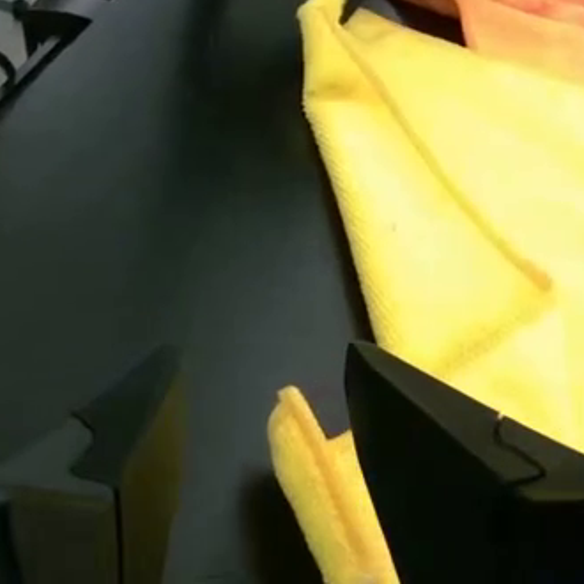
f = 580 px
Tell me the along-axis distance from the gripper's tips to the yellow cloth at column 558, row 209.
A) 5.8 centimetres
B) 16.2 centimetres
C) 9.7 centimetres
B
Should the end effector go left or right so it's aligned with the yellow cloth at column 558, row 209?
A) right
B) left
A
